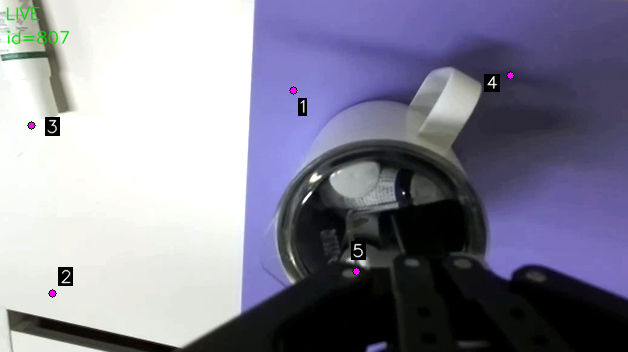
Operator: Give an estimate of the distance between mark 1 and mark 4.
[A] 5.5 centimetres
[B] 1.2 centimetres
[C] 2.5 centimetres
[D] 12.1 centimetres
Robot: [D]
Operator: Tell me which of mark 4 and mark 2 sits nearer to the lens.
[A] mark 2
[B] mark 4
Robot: [B]
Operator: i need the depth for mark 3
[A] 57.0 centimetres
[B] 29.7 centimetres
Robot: [B]
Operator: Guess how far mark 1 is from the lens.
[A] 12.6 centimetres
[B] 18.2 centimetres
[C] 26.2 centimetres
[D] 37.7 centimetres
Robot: [C]
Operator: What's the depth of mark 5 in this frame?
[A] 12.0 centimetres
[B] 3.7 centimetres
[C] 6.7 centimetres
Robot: [A]
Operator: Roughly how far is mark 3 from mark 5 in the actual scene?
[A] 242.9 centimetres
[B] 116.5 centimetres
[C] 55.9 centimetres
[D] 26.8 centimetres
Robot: [D]
